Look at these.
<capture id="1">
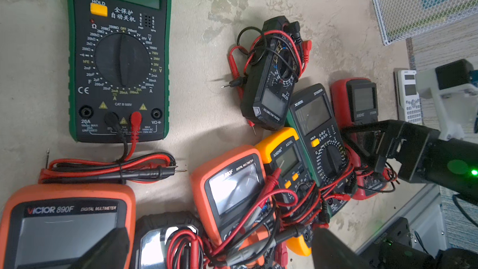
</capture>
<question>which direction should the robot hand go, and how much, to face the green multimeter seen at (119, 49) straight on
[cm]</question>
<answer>left by 8.9, up by 6.9</answer>
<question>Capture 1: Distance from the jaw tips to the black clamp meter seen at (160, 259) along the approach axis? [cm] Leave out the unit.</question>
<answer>4.1</answer>
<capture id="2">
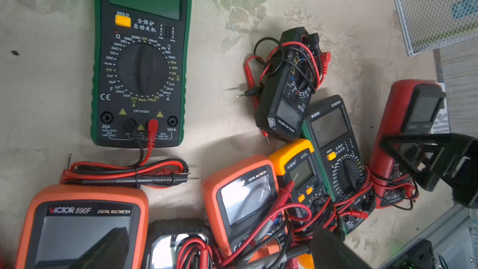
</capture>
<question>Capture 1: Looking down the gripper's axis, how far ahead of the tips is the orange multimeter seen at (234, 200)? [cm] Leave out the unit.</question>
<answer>7.7</answer>
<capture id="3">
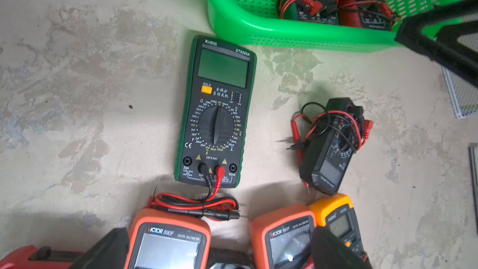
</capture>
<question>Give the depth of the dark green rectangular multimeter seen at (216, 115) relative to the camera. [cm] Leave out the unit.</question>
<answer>23.0</answer>
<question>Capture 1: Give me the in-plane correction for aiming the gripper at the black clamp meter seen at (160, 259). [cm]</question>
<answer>left by 5.5, down by 8.5</answer>
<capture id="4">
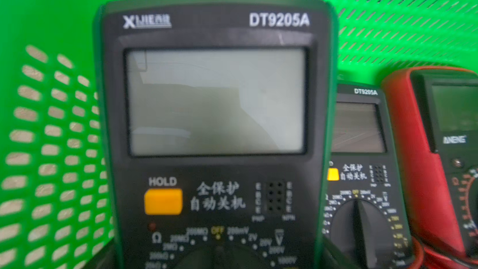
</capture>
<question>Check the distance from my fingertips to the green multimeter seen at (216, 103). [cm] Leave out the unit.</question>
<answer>6.6</answer>
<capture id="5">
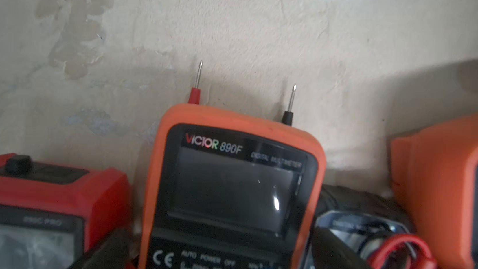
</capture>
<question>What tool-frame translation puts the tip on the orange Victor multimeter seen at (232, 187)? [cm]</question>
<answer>right by 0.4, up by 2.7, forward by 0.4</answer>
